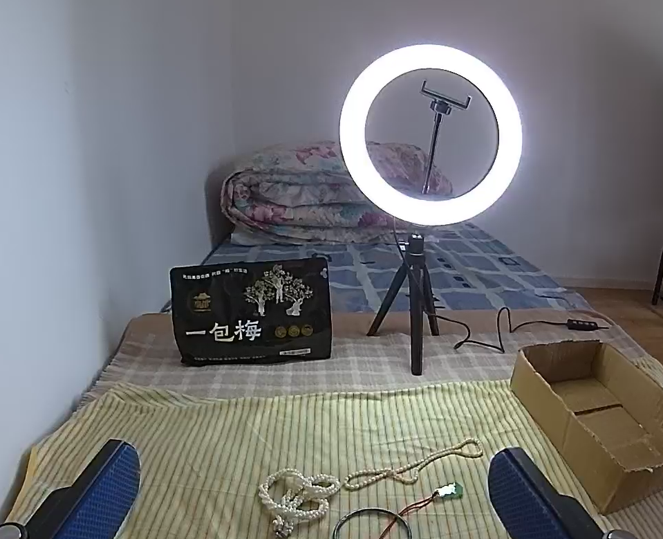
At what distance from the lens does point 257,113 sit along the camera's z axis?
168.8cm

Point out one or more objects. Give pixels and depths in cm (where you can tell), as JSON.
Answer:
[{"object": "lit ring light", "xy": [428, 131]}, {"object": "black snack bag", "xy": [251, 313], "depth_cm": 61.1}]

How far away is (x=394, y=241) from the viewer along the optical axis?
4.594ft

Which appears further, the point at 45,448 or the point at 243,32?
the point at 243,32

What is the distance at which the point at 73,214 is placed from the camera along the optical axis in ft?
1.73

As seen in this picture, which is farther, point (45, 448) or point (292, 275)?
point (292, 275)

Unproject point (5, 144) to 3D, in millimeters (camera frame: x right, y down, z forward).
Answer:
(-359, -155, 361)

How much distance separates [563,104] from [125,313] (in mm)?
1972

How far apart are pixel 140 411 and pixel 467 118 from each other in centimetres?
172.0

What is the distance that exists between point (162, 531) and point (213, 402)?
0.20 metres

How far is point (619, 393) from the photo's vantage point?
490mm

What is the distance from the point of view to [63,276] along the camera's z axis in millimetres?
496

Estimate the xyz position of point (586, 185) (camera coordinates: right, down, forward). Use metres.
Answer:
(1.253, -0.449, 1.809)

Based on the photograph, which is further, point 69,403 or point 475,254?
point 475,254

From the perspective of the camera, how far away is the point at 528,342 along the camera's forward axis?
68.0cm

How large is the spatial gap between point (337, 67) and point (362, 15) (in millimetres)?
269

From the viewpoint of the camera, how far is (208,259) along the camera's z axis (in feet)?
4.12

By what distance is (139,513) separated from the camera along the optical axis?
1.068ft
